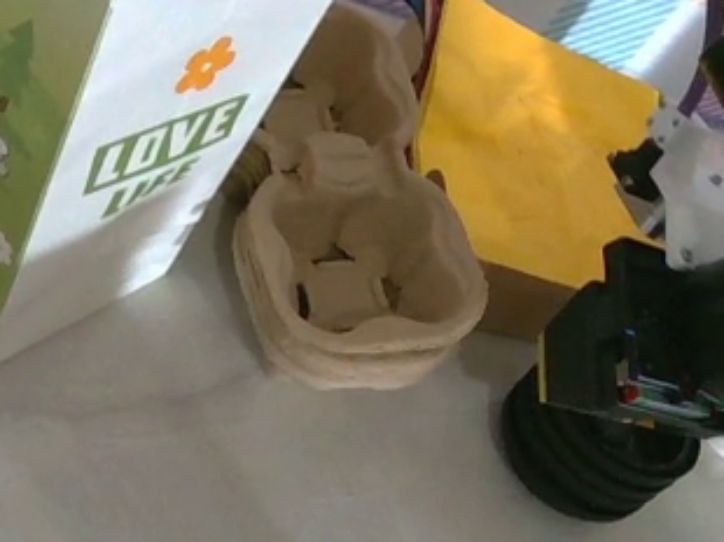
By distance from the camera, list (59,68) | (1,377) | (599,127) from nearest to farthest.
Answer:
(59,68) < (1,377) < (599,127)

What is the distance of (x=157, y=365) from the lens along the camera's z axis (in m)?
0.42

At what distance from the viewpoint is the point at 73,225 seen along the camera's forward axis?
0.33m

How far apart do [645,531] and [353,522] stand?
0.603 ft

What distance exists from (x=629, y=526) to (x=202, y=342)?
257 mm

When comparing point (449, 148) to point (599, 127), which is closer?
point (449, 148)

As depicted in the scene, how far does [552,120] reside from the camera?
24.30 inches

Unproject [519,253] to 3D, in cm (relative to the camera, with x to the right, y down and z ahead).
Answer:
(9.0, -1.0, 53.4)

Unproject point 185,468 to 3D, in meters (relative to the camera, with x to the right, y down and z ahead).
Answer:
(-0.078, 0.088, 0.400)

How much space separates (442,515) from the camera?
0.45 m

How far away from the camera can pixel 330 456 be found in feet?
1.44

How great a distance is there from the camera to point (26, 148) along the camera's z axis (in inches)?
11.33

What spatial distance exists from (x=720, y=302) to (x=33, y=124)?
25.2 centimetres

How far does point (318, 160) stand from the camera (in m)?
0.44

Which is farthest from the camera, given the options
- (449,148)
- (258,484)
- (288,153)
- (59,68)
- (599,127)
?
(599,127)

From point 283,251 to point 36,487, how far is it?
146 mm

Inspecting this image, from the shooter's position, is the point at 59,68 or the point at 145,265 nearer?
the point at 59,68

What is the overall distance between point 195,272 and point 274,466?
0.11 meters

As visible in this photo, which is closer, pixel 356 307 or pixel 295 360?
pixel 295 360

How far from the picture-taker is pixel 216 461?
409 mm

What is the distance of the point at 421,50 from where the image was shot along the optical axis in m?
0.57

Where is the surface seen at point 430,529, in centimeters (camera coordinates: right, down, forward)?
(3.3, 12.6, 44.5)

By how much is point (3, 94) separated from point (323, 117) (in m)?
0.25
